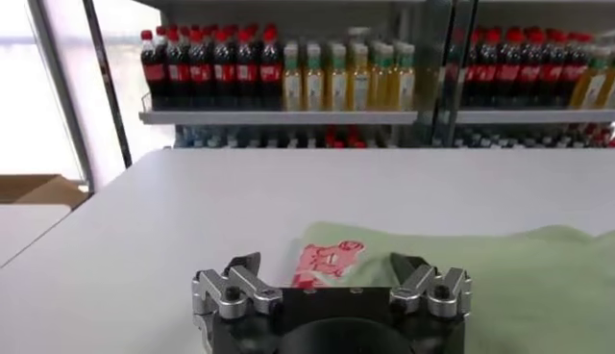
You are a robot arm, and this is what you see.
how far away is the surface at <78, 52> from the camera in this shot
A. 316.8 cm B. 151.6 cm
B
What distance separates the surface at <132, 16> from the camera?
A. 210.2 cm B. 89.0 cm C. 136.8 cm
C
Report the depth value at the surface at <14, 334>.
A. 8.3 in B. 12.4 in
A
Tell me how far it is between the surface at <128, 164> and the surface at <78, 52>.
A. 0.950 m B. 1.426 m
A
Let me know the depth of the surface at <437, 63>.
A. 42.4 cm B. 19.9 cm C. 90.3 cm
C
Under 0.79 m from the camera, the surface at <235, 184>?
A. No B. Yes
B
